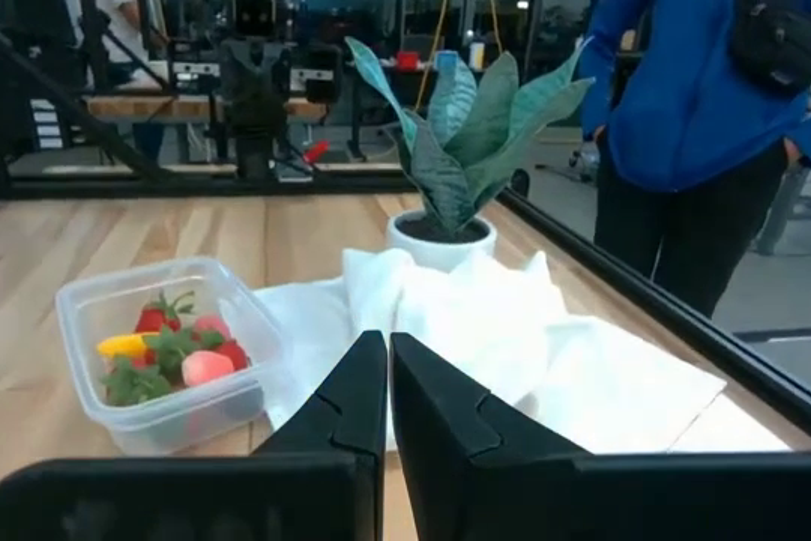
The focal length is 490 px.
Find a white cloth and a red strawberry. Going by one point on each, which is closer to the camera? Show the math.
White cloth: at (599, 385), depth: about 29.5 cm
Red strawberry: at (162, 313), depth: about 37.7 cm
Comparison: 29.5 < 37.7
Closer: white cloth
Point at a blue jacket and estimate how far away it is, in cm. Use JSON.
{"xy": [693, 120], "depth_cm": 97.4}
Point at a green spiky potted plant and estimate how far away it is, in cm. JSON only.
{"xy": [463, 148], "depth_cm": 36.8}
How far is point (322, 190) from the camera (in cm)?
74.0
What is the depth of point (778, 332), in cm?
203.1
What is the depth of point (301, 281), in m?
0.49
